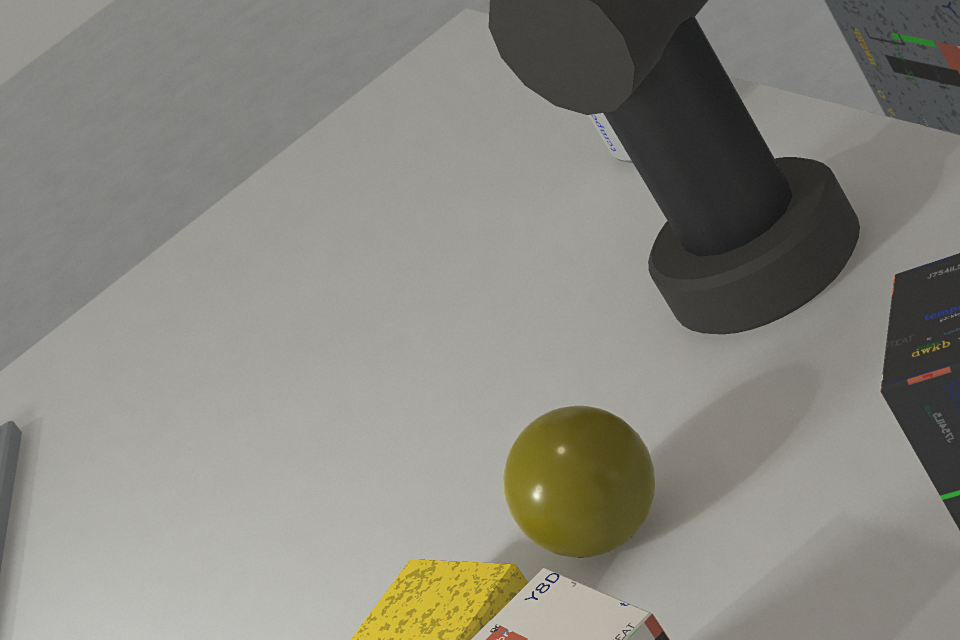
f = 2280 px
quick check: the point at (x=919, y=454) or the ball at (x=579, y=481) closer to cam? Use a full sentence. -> Between the point at (x=919, y=454) and the ball at (x=579, y=481), the one that comes first in depth is the point at (x=919, y=454).
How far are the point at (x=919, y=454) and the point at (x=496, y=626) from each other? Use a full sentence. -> The point at (x=496, y=626) lies at a distance from the point at (x=919, y=454) of about 23.4 cm.
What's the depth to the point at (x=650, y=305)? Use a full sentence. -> The z-distance from the camera to the point at (x=650, y=305) is 116.4 cm.
